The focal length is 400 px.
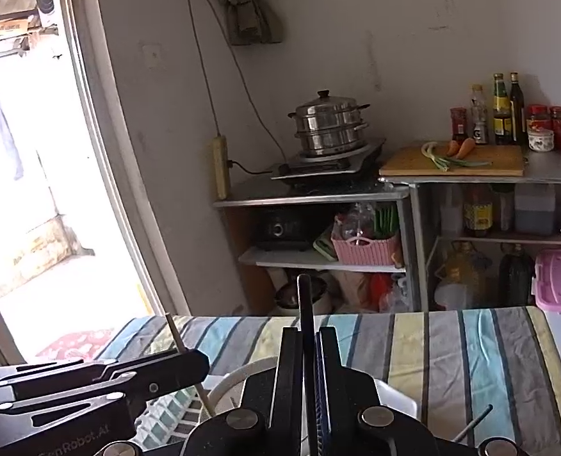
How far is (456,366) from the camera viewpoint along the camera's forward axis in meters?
0.432

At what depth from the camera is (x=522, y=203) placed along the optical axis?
3.950 ft

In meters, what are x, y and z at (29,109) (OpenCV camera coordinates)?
(-1.912, -0.902, 2.453)

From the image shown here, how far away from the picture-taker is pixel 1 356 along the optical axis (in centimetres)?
88.0

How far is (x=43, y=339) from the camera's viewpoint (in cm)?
215.5

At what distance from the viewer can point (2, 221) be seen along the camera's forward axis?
2.509 metres

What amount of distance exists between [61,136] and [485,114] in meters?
2.928

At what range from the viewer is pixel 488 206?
1282 millimetres

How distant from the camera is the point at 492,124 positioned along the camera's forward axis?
1256 millimetres

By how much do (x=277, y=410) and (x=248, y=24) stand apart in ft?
5.528

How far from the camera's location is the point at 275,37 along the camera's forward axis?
1.549 meters

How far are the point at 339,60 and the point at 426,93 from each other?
0.376 meters

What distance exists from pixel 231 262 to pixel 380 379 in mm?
1156

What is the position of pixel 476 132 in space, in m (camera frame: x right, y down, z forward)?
(0.706, -0.351, 1.277)

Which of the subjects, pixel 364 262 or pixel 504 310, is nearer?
pixel 504 310

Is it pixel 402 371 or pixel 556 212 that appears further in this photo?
pixel 556 212

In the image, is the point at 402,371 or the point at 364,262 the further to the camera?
the point at 364,262

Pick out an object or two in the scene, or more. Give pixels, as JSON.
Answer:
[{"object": "dark chopstick", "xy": [307, 324]}]
